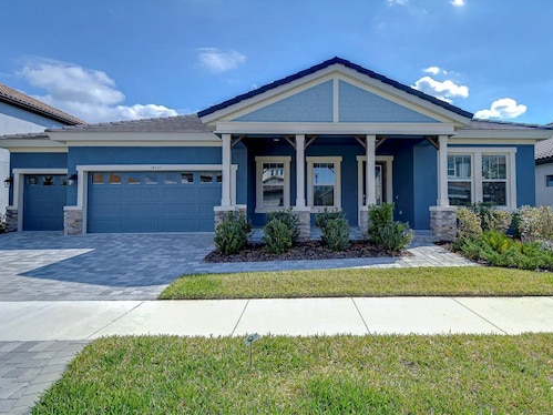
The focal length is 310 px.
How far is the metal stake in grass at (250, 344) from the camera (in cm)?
305.5
